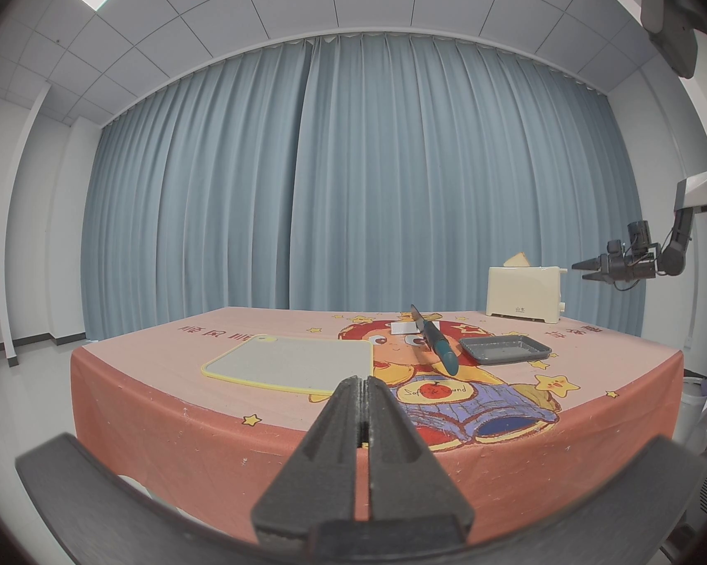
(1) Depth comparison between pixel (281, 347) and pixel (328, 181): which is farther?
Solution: Pixel (328, 181)
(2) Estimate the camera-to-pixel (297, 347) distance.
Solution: 40.1 centimetres
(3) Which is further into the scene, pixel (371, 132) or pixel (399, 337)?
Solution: Pixel (371, 132)
